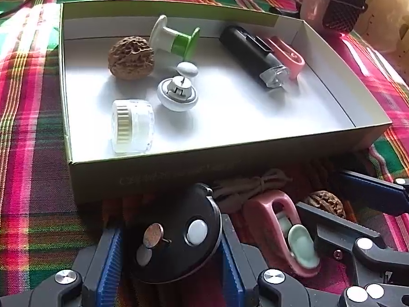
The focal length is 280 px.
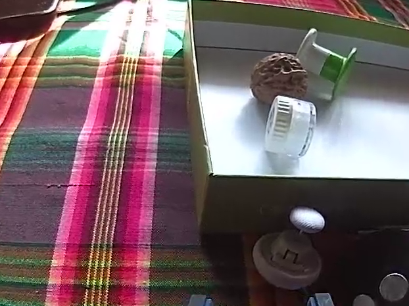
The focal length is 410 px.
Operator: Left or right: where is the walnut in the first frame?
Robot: left
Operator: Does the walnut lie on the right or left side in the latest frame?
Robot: right
